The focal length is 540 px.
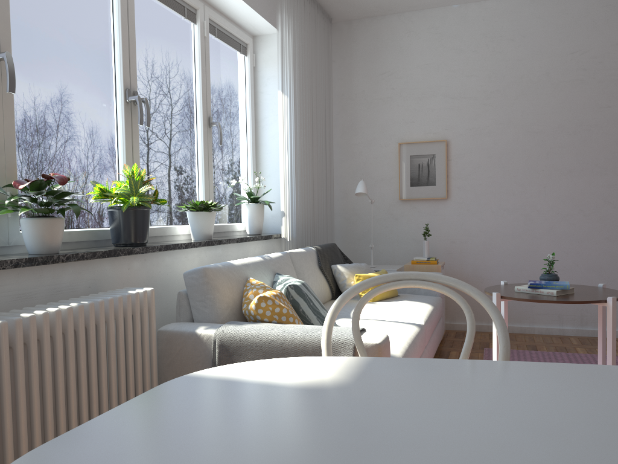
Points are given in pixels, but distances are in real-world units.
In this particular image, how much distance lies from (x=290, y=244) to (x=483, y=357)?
163cm

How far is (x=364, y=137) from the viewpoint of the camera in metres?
5.08

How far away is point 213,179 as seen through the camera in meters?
3.58

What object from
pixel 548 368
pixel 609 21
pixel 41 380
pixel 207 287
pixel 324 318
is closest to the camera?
pixel 548 368

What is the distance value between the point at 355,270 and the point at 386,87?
6.60 ft

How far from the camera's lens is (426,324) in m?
3.13

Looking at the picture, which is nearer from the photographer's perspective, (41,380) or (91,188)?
(41,380)

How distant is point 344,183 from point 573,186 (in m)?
2.00

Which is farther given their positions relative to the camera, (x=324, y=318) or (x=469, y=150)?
(x=469, y=150)

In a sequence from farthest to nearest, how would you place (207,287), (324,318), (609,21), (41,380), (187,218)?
(609,21) > (187,218) > (324,318) > (207,287) > (41,380)

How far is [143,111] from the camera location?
286cm

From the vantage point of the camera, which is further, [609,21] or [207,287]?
[609,21]

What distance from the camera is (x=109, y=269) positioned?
2.23 m

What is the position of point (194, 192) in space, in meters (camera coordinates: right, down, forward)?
(-0.72, -0.31, 3.35)

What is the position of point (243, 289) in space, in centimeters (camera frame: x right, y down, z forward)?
(-31, 23, 256)

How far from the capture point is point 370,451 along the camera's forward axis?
63cm

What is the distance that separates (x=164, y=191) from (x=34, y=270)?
1245mm

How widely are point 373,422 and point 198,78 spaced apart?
3.03 metres

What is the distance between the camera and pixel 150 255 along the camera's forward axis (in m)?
2.50

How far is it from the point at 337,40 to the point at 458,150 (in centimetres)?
157

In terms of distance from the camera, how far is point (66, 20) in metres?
2.35

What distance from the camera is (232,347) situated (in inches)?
83.3

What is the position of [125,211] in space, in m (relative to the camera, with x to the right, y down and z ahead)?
(-0.82, -0.13, 2.39)
